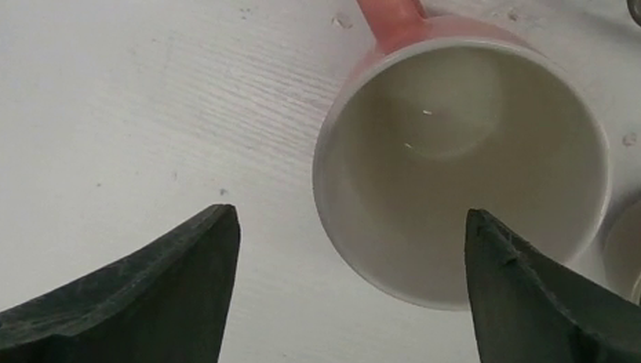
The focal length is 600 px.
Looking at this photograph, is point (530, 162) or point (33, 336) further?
point (530, 162)

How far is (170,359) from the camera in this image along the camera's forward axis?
0.103m

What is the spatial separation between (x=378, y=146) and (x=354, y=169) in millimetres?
43

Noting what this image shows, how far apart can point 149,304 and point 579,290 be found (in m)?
0.065

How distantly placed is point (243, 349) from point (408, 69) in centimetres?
17.1

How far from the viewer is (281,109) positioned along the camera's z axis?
0.269 m

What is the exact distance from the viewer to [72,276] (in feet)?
1.043

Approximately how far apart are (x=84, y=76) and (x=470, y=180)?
177 millimetres

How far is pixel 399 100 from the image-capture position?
10.07 inches

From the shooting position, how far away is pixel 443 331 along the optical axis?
303mm

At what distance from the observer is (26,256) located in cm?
31.6

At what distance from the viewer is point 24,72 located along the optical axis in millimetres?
278

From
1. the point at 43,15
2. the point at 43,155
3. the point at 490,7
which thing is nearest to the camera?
the point at 490,7

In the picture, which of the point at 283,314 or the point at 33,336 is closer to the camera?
the point at 33,336

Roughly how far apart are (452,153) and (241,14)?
10.9 cm

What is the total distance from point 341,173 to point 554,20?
123mm

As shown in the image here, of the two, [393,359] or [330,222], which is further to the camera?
[393,359]

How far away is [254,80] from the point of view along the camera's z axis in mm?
265

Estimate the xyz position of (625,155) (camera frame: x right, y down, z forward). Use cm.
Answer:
(13.7, -1.2, 25.6)

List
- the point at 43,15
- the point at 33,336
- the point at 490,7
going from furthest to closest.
the point at 43,15, the point at 490,7, the point at 33,336

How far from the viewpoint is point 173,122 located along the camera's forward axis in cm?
27.8

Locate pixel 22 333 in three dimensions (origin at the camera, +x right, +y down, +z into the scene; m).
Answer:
(-0.035, 0.018, 0.074)

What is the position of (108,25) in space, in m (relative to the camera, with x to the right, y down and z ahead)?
(-0.092, -0.068, 0.264)
